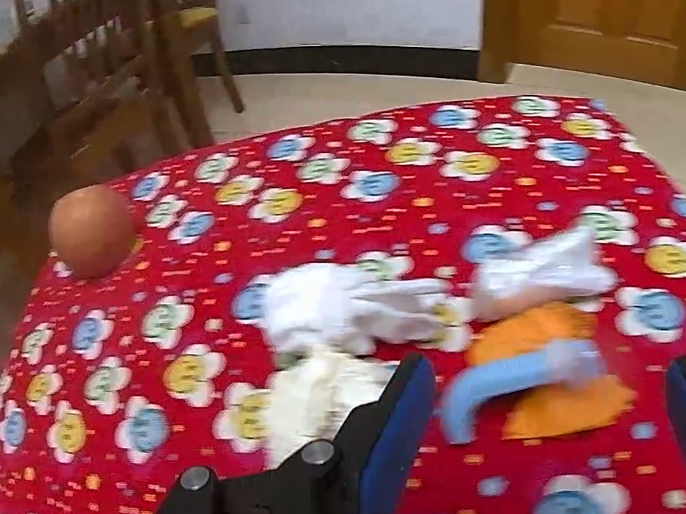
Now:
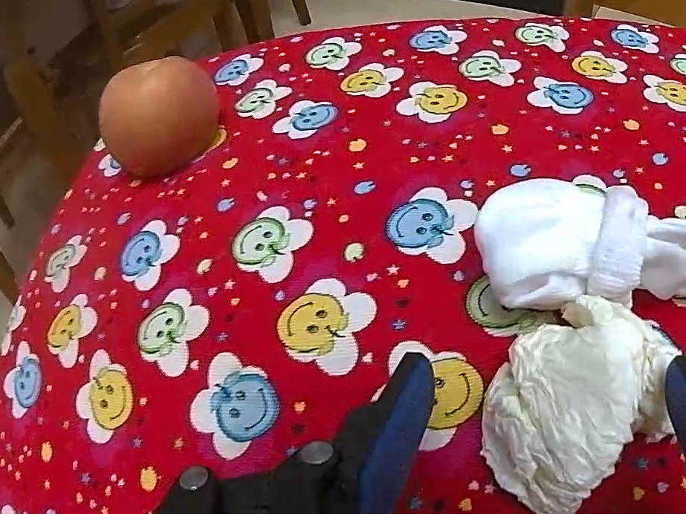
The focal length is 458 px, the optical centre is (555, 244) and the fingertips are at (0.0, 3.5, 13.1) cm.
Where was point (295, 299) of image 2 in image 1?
[177, 359]
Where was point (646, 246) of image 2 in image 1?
[352, 307]
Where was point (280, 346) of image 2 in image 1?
[168, 390]
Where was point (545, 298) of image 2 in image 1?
[298, 347]
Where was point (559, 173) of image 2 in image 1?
[352, 253]
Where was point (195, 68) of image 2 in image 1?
[113, 193]
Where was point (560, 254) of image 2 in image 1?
[299, 317]
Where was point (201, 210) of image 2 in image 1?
[124, 301]
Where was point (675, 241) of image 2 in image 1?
[379, 300]
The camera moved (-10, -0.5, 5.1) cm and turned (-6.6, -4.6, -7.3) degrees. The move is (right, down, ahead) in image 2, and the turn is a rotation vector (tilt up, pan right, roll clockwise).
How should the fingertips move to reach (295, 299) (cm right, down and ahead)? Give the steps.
Same point in image 1: (177, 359)
Lens distortion: too large to triangulate
Estimated depth: about 15.4 cm
Right of the camera: about -9.9 cm
Down from the camera: about 2.1 cm
From the fingertips = (right, down, depth) - fingertips = (-9.9, 2.1, 15.4) - (0.0, 3.5, 13.1) = (-9.9, -1.4, 2.3) cm
Between the fingers? no
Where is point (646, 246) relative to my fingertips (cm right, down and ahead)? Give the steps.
Same point in image 1: (352, 307)
Lens distortion: too large to triangulate
Estimated depth: about 13.7 cm
Right of the camera = (x - centre x) * depth / focal length = (646 - 555) * 13.7 / 458 = 2.7 cm
Down from the camera = (y - centre y) * depth / focal length = (246 - 244) * 13.7 / 458 = 0.1 cm
From the fingertips = (right, down, depth) - fingertips = (2.7, 0.1, 13.7) - (0.0, 3.5, 13.1) = (2.7, -3.4, 0.6) cm
Between the fingers? no
